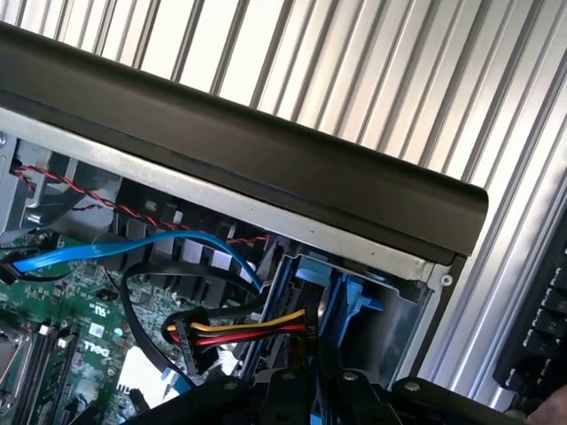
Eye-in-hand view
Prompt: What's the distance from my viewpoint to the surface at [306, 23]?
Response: 31 centimetres.

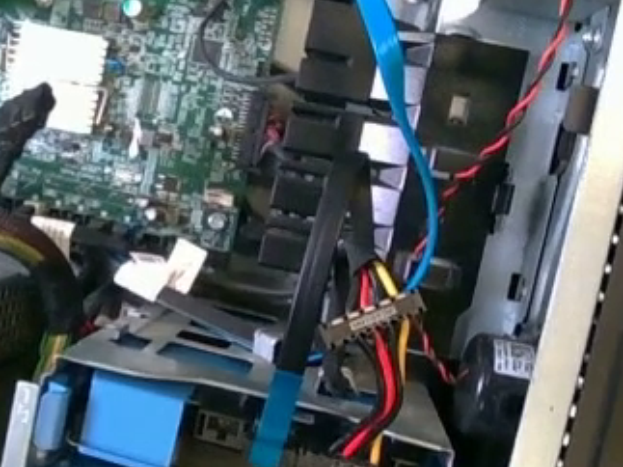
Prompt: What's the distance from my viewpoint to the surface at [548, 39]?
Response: 25 centimetres.

